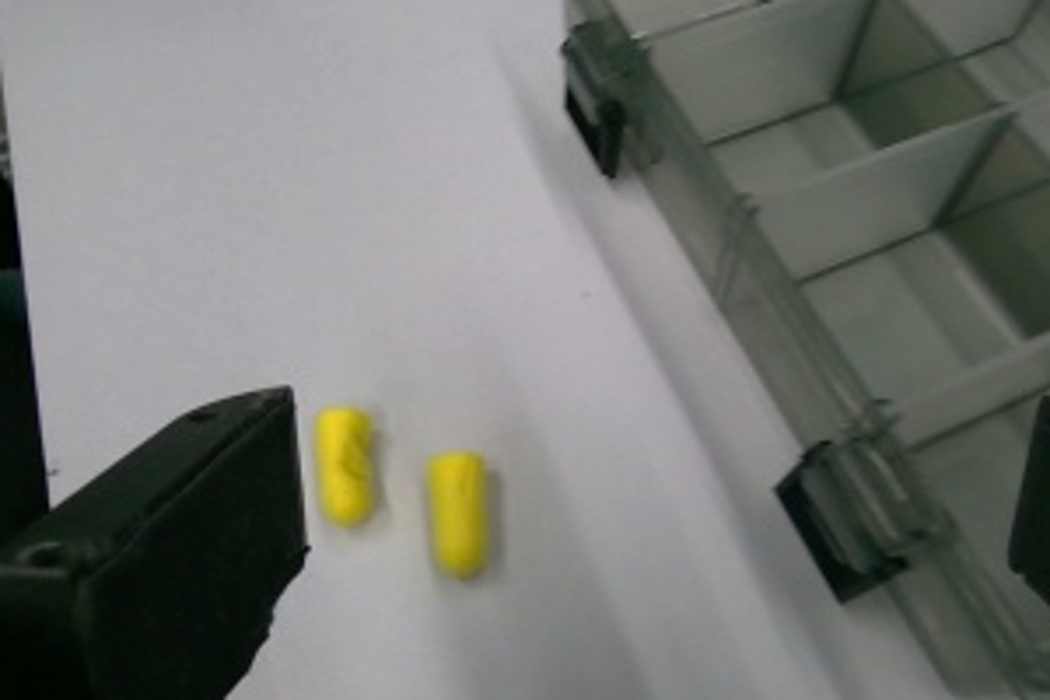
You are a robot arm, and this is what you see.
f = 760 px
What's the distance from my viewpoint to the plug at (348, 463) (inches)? 6.3 inches.
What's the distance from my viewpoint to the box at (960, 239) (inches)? 7.3 inches.
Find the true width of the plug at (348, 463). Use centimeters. 1.1 centimeters.
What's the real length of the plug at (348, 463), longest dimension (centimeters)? 2.5 centimeters.
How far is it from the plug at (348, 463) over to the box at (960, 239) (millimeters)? 154 millimeters.
